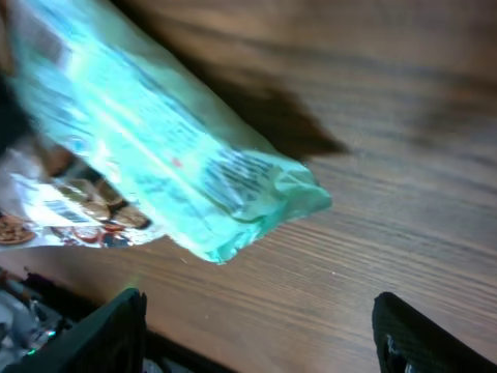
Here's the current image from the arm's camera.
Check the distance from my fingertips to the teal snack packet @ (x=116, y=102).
around 0.082 metres

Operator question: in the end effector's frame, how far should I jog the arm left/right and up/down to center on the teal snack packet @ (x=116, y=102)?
left: 0.051 metres and up: 0.050 metres

